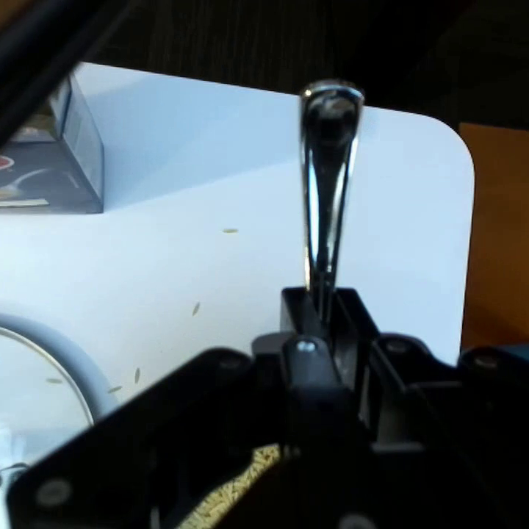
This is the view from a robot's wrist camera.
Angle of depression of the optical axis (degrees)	78
